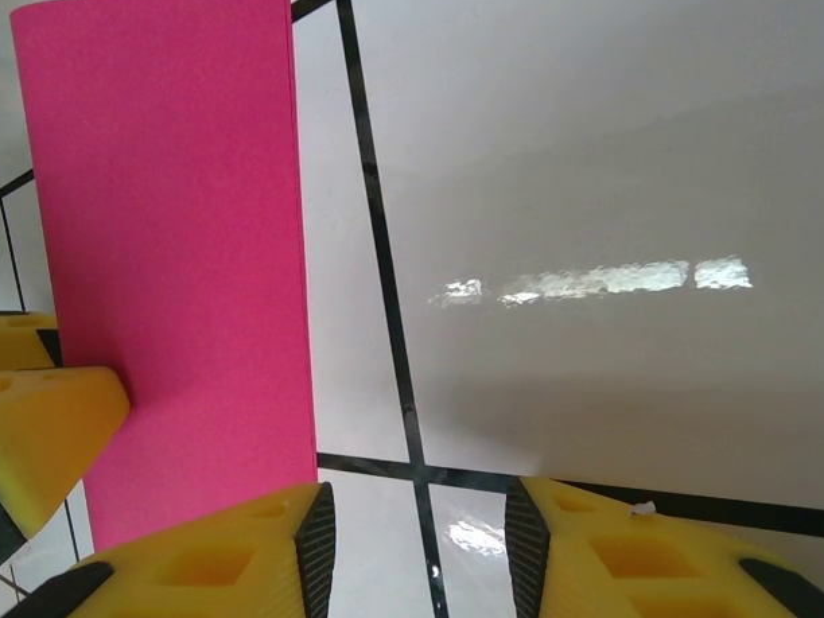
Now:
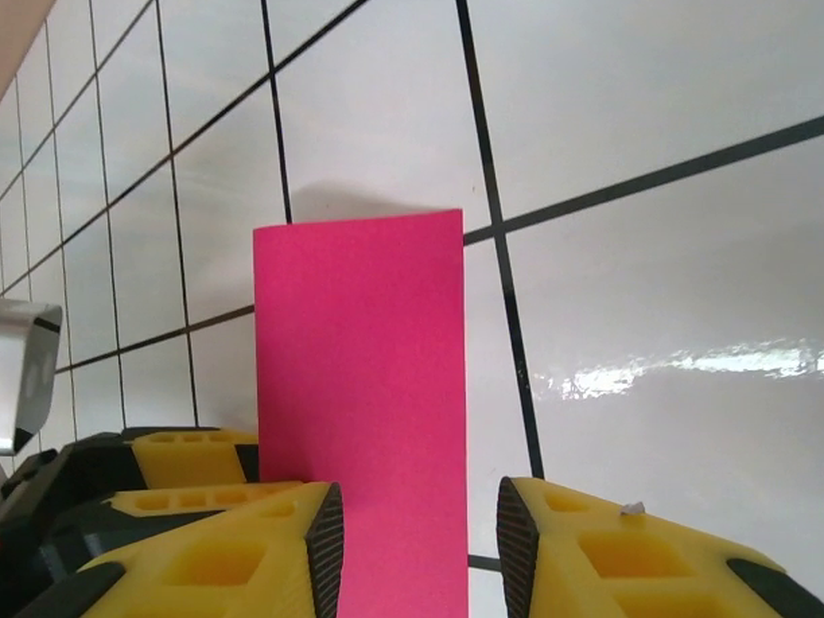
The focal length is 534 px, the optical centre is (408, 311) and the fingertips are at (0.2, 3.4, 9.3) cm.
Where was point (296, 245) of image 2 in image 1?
[70, 35]
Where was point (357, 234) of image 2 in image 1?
[147, 12]
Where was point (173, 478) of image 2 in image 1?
out of view
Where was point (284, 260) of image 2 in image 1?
[58, 59]
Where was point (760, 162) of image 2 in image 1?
out of view
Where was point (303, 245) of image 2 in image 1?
[79, 34]
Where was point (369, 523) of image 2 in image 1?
[199, 412]
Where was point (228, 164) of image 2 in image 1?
out of view
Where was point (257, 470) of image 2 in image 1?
[61, 355]
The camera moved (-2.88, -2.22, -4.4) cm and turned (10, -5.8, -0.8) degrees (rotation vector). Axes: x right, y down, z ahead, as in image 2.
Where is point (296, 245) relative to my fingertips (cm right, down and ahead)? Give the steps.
Same point in image 1: (70, 35)
Lens distortion: small
Without the rotation = (70, 35) rotated by (-10, 5.8, 0.8) degrees = (164, 152)
Shift in x = 164 - 296 = -132 px
Pixels from centre = 164 - 408 = -244 px
Depth = (focal length * move right - pixels from centre * move ahead) / shift = (534 * (-2.88) - (-244) * (-4.4)) / (-132) = (-1537.92 - 1073.6) / (-132) = -2611.52 / (-132) = 19.8 cm
Right of the camera = (x - centre x) * depth / focal length = (296 - 408) * 19.8 / 534 = -4.2 cm
Down from the camera = (y - centre y) * depth / focal length = (245 - 311) * 19.8 / 534 = -2.4 cm
From the fingertips = (right, down, depth) - fingertips = (-4.2, -2.4, 19.8) - (0.2, 3.4, 9.3) = (-4.4, -5.8, 10.5) cm
If I closed now, would that point be between the fingertips? no
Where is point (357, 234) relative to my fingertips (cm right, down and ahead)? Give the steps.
Same point in image 1: (147, 12)
Lens distortion: small
Without the rotation = (147, 12) rotated by (-10, 5.8, 0.8) degrees = (231, 131)
Shift in x = 231 - 357 = -126 px
Pixels from centre = 231 - 408 = -177 px
Depth = (focal length * move right - pixels from centre * move ahead) / shift = (534 * (-2.88) - (-177) * (-4.4)) / (-126) = (-1537.92 - 778.8) / (-126) = -2316.72 / (-126) = 18.4 cm
Right of the camera = (x - centre x) * depth / focal length = (357 - 408) * 18.4 / 534 = -1.8 cm
Down from the camera = (y - centre y) * depth / focal length = (234 - 311) * 18.4 / 534 = -2.7 cm
From the fingertips = (right, down, depth) - fingertips = (-1.8, -2.7, 18.4) - (0.2, 3.4, 9.3) = (-2.0, -6.1, 9.1) cm
If I closed now, would that point be between the fingertips? no
